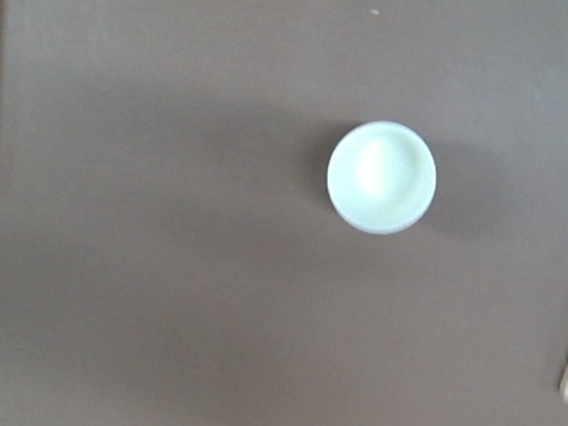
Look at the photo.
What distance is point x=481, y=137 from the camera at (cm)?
Depth: 47.4 centimetres.
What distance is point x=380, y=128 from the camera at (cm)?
Depth: 41.2 centimetres.
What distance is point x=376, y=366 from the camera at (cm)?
Depth: 52.0 centimetres.
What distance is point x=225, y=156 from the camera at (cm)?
Depth: 52.5 centimetres.
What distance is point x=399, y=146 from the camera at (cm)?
Depth: 41.8 centimetres.
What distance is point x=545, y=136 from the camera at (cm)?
Depth: 46.3 centimetres.
